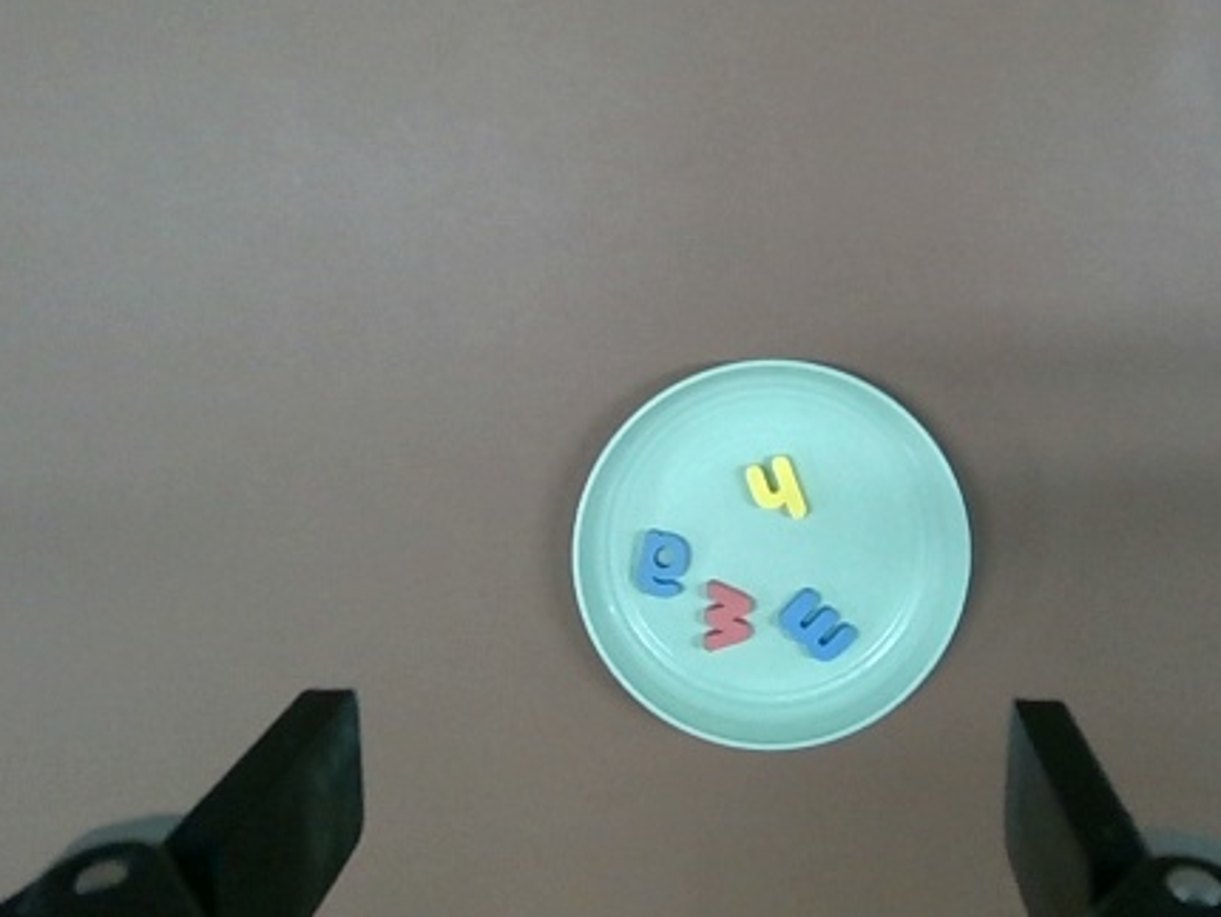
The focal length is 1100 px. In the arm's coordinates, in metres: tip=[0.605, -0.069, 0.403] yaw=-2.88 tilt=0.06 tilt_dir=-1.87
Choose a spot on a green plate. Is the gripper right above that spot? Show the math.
Green plate: at (875, 555)
Where the gripper would land: (711, 433)
Error right in the picture ≈ 0.085 m
Error up in the picture ≈ -0.066 m
Picture right, in the arm's axes = (cos(yaw), sin(yaw)) = (cos(-2.88), sin(-2.88)) = (-0.966, -0.259)
Picture up, in the arm's axes = (-sin(yaw), cos(yaw)) = (0.259, -0.966)
Move = error right · picture right + error up · picture up = 0.085 · (-0.966, -0.259) + (-0.066) · (0.259, -0.966) = (-0.099, 0.042) m
Goal = tip + move = (0.605, -0.069) + (-0.099, 0.042) = (0.506, -0.027) m
Length of the move = √((-0.099)² + 0.042²) = 0.108 m
Lined up (within 0.02 m)? 0.108 ≥ 0.02, so no
